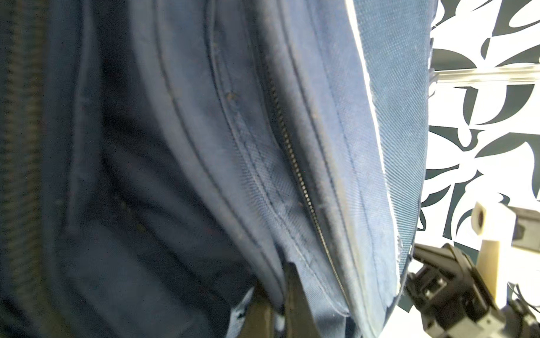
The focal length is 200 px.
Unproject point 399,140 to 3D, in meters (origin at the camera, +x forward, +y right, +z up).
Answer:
(0.115, 0.076, 0.016)

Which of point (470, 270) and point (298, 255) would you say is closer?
point (298, 255)

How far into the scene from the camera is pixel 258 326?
0.064 metres

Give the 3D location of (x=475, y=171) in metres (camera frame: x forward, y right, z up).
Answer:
(0.588, 0.621, -0.006)

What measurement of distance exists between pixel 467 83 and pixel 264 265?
2.900ft

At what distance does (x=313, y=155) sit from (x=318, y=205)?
0.020 meters

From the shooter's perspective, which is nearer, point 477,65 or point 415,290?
point 415,290

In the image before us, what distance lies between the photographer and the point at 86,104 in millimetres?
63

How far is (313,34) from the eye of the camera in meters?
0.056

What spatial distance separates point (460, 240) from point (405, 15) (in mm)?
765

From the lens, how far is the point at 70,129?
0.202 ft

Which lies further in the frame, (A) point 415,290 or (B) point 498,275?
(A) point 415,290

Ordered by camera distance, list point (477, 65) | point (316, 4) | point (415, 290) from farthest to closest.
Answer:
point (477, 65) > point (415, 290) > point (316, 4)

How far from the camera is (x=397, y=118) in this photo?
11.0 cm

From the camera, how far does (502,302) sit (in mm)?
195

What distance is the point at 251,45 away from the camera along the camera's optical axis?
56 millimetres

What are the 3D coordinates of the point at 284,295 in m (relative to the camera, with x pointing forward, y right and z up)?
(0.075, 0.006, -0.044)

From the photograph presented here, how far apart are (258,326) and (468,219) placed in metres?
0.801

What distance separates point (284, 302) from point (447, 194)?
0.789m

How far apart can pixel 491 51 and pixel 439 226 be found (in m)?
0.484

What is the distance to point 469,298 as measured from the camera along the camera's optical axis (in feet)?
0.639

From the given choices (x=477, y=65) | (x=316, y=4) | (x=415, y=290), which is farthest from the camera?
(x=477, y=65)

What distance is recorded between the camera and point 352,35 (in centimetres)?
6.2
